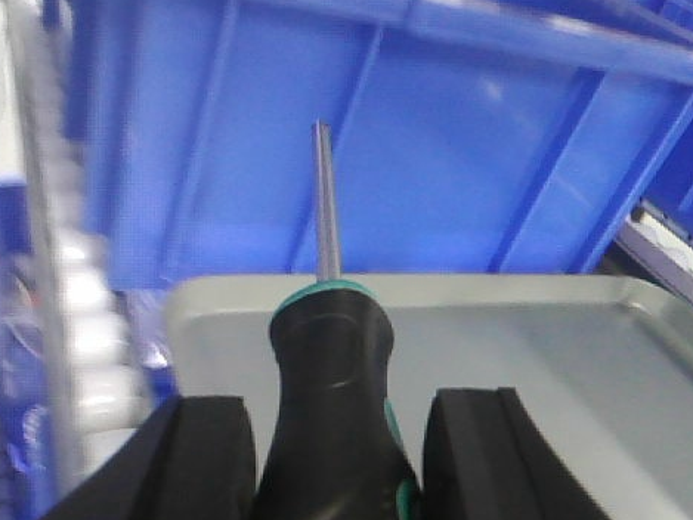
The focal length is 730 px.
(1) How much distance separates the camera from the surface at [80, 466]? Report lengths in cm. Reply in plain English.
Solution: Roughly 27.6 cm from the viewpoint.
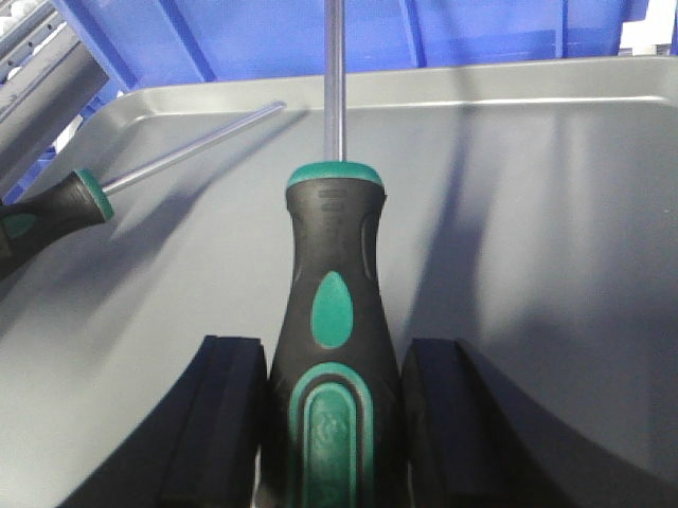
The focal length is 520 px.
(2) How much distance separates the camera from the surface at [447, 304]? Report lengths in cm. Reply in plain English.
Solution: Roughly 19.9 cm from the viewpoint.
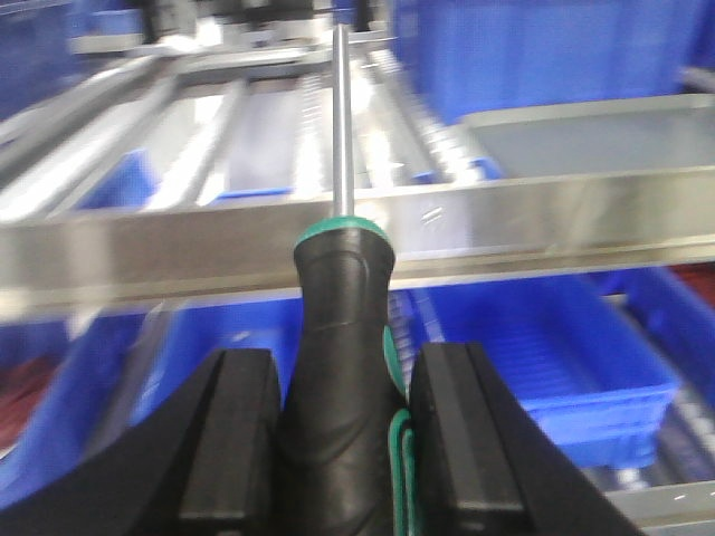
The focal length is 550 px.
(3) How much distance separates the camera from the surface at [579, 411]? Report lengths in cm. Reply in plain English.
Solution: Roughly 79.5 cm from the viewpoint.
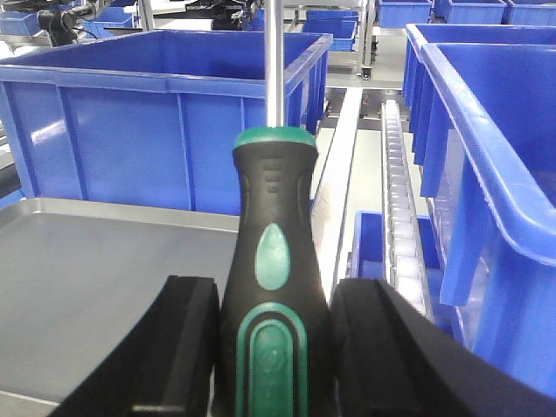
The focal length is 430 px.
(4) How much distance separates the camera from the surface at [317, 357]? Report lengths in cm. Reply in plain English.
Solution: Roughly 9.9 cm from the viewpoint.
